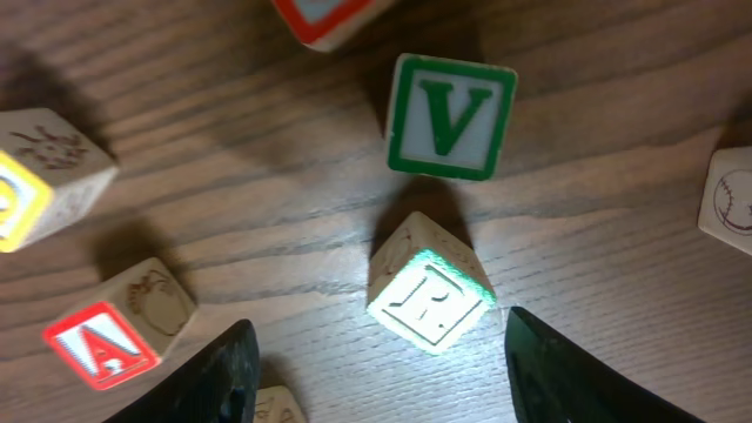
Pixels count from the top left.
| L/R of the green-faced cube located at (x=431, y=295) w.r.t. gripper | right |
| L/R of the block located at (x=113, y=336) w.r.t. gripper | left |
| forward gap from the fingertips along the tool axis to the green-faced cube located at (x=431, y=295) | 2.2 centimeters |
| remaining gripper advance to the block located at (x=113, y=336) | 2.3 centimeters |
